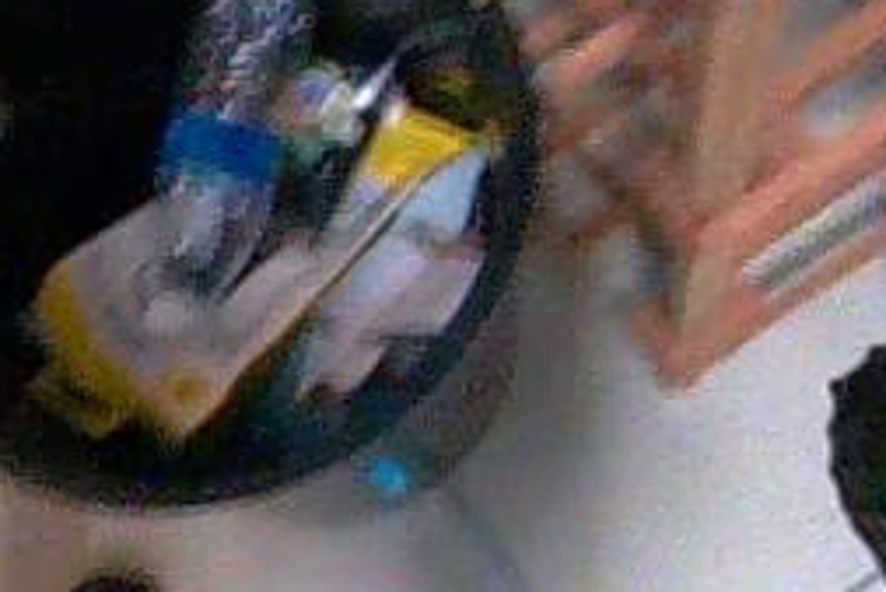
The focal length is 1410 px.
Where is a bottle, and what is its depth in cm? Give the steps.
Pixel: (243, 50)
Edge pixels: (172, 122), (281, 148)
Apparent span = √((281 - 172)² + (148 - 122)²) = 112 px
Real span ≈ 4.5 cm
Distance from the camera = focal length · real span / apparent span = 1410 · 4.5 / 112 = 56.7 cm
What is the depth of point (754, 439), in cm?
64.3
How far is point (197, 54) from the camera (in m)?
0.579
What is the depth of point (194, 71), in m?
0.583
